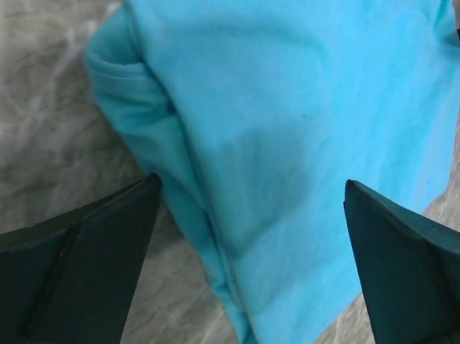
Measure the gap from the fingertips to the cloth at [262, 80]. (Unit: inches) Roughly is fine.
2 inches
